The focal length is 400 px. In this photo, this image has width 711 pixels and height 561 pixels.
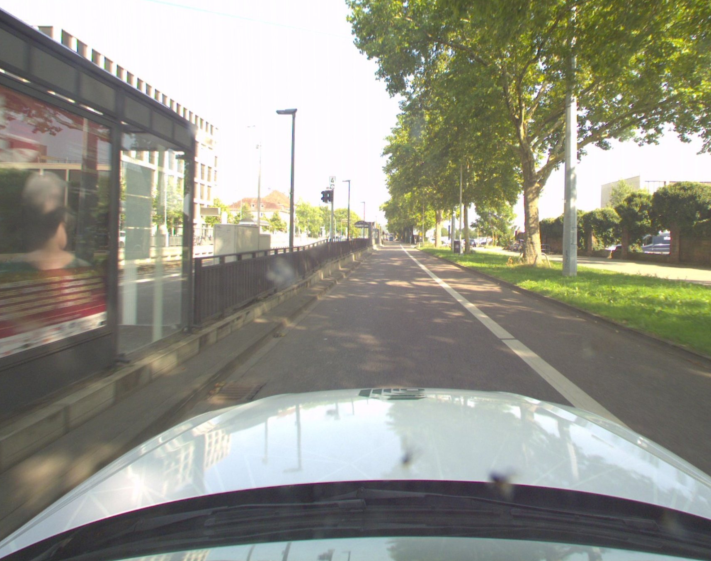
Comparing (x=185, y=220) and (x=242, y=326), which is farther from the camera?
(x=242, y=326)

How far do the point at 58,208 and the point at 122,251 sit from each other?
3.97 meters

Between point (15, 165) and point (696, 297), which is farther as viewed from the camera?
point (15, 165)

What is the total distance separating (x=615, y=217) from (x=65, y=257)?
109 feet

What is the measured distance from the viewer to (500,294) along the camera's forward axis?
10411mm

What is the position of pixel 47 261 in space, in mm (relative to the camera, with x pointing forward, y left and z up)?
(16435, 11755, 802)

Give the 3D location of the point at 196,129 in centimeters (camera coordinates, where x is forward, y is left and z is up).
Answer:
(502, 197, 187)

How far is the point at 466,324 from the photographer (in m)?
6.95

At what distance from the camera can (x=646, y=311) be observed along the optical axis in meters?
6.87

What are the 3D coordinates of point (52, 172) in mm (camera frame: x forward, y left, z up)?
(43612, 31436, 11314)

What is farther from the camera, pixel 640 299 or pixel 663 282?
pixel 663 282

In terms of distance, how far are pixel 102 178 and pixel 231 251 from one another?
142 feet

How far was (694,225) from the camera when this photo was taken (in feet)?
63.5

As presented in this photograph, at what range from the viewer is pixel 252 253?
7.49 meters

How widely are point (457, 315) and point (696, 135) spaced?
17814 mm

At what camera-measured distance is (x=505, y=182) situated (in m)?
30.4

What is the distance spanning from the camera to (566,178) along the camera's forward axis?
47.1 ft

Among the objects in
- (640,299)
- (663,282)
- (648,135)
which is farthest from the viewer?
(648,135)

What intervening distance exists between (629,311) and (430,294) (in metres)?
4.88

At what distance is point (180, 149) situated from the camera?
5031 mm

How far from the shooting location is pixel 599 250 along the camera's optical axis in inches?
1135

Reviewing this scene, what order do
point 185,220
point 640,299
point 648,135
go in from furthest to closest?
1. point 648,135
2. point 640,299
3. point 185,220

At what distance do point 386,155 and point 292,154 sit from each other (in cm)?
2523
